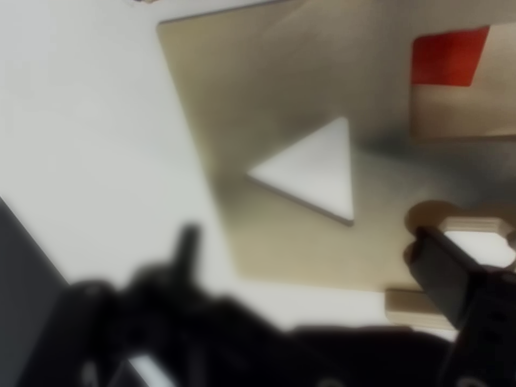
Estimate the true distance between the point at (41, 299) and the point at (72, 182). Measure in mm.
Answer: 397 millimeters
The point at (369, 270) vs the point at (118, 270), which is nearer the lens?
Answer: The point at (369, 270)
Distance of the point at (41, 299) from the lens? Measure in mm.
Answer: 666 millimeters
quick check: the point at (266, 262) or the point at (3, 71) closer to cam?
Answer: The point at (266, 262)
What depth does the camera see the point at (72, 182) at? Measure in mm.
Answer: 382 millimeters
